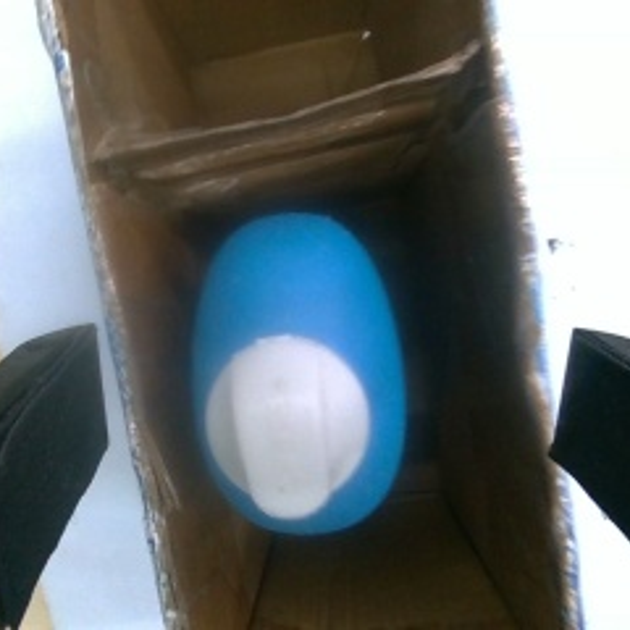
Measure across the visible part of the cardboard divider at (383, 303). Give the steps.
Actual span ≈ 10.1 cm
Edge pixels: (115, 337), (529, 286)
Span in pixels = √((529 - 115)² + (337 - 286)²) = 417 px
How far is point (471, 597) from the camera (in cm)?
19.2
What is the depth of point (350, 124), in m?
0.16
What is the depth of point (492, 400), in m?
0.17
